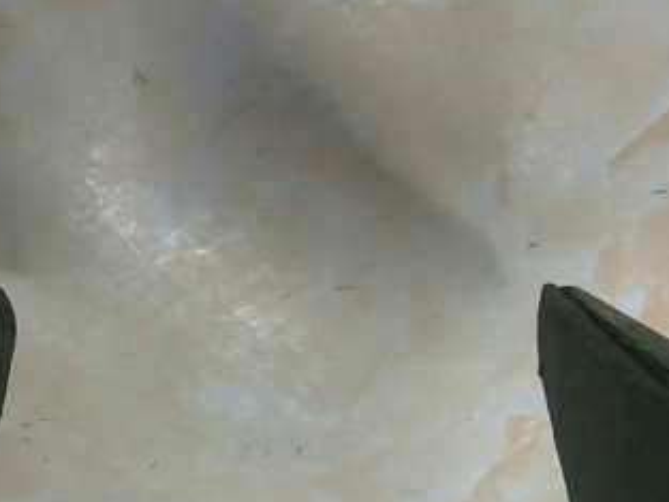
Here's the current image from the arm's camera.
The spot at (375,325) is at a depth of 17.0 centimetres.
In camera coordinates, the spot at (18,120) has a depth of 14.4 centimetres.
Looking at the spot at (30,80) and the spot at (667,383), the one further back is the spot at (30,80).
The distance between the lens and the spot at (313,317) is 16.8 centimetres.
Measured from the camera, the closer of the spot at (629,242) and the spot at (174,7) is the spot at (174,7).
